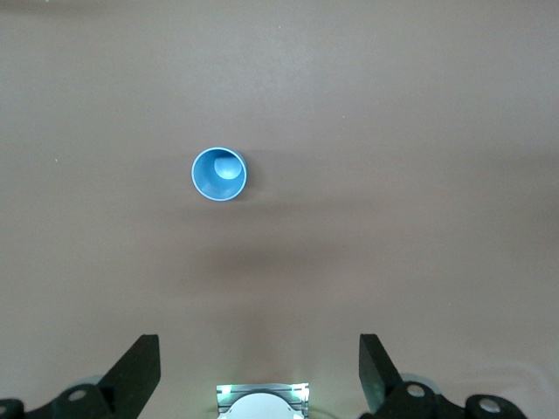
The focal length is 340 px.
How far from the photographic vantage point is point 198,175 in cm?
51.2

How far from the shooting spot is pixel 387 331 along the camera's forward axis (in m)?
0.688

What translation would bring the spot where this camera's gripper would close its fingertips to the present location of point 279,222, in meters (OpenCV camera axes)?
(0.006, -0.046, 0.455)

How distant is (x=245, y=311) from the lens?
0.665m

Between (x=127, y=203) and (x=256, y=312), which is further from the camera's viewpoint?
(x=256, y=312)

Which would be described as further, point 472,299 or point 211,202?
point 472,299

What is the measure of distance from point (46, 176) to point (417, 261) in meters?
0.689

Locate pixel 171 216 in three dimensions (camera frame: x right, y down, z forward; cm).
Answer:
(-19.9, 0.5, 60.9)

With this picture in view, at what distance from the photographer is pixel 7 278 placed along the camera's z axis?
2.062ft

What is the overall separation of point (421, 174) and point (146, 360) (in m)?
0.574

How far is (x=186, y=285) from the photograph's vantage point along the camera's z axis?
645 mm

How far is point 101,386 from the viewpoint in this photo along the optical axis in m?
0.115

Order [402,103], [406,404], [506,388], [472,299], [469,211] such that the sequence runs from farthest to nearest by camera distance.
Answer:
1. [506,388]
2. [472,299]
3. [469,211]
4. [402,103]
5. [406,404]

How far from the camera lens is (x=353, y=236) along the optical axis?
63.1cm

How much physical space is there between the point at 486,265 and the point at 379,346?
63.7 centimetres

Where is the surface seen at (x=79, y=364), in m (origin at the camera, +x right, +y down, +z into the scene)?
(-0.415, 0.309, 0.685)

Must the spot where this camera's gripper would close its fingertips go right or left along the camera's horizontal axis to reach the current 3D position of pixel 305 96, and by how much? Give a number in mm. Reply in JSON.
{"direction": "right", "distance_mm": 49}

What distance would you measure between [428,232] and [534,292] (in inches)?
10.57

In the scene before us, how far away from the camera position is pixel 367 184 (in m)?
0.606

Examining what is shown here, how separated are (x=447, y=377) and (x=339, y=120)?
1.956 ft

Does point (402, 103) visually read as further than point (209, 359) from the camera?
No

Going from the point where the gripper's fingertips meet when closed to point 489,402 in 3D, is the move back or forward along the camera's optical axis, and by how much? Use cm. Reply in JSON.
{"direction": "back", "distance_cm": 7.0}

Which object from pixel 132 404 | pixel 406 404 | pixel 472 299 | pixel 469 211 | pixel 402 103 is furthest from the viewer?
pixel 472 299

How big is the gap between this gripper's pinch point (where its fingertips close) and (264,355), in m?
0.578

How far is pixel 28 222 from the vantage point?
601mm

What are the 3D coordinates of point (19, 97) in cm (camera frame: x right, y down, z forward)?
(-42.7, -18.9, 54.6)

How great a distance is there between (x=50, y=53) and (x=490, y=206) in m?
0.798
